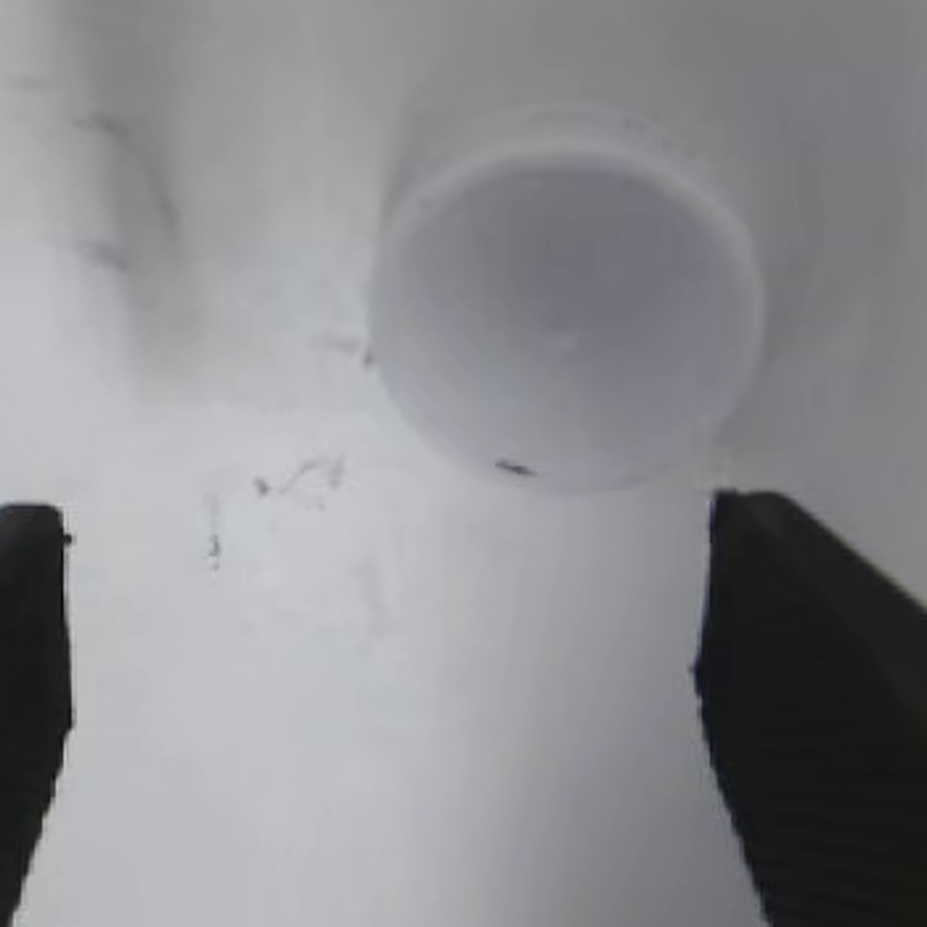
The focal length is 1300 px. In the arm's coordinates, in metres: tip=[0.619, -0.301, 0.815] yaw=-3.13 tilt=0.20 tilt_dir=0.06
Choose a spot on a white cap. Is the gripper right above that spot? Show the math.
White cap: pixel (568, 308)
Spot straight below the gripper: (431, 455)
Gap right in the image ≈ 0.014 m
Gap up in the image ≈ 0.022 m
Image right, in the arm's axes = (cos(yaw), sin(yaw)) = (cos(-3.13), sin(-3.13)) = (-1.000, -0.012)
Image up, in the arm's axes = (-sin(yaw), cos(yaw)) = (0.012, -1.000)
Move = gap right × image right + gap up × image up = 0.014 × (-1.000, -0.012) + 0.022 × (0.012, -1.000) = (-0.014, -0.022) m
Goal = tip + move = (0.619, -0.301) + (-0.014, -0.022) = (0.605, -0.323) m
Distance to move = √((-0.014)² + (-0.022)²) = 0.026 m
Lined up (within 0.02 m)? 0.026 ≥ 0.02, so no
